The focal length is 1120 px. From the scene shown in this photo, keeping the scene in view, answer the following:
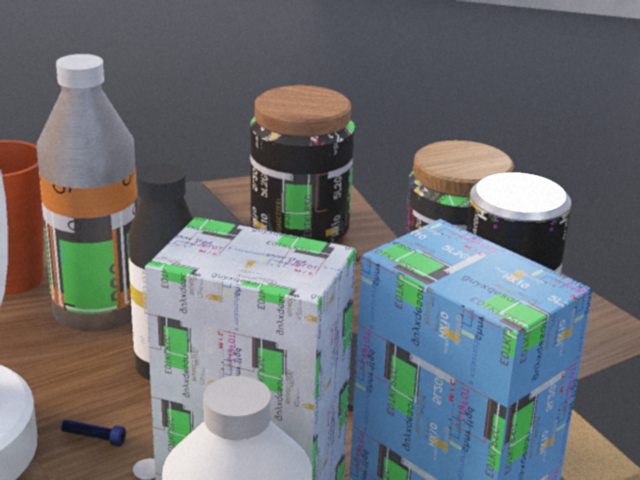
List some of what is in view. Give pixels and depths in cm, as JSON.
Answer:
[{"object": "bottle", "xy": [87, 200], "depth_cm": 74.9}, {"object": "coin", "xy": [144, 469], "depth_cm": 66.5}]

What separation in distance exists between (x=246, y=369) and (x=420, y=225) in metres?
0.318

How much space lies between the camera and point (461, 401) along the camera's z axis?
545 millimetres

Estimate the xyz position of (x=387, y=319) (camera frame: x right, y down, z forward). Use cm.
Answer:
(3.4, 4.0, 56.6)

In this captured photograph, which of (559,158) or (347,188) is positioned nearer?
(347,188)

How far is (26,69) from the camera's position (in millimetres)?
3398

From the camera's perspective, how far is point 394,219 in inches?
102.09

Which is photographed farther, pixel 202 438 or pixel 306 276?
pixel 306 276

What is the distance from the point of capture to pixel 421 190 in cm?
83.7

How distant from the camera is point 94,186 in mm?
745

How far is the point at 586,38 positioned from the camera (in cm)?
383.7

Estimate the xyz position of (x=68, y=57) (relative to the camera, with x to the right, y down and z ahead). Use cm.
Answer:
(-16.7, -12.1, 74.3)

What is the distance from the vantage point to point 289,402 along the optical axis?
558mm

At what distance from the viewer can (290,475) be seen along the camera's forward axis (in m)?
0.506

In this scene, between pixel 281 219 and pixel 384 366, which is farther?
pixel 281 219

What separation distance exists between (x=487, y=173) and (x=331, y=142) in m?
0.126

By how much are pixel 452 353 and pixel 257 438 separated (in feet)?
0.346

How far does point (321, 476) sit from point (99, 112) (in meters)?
0.295
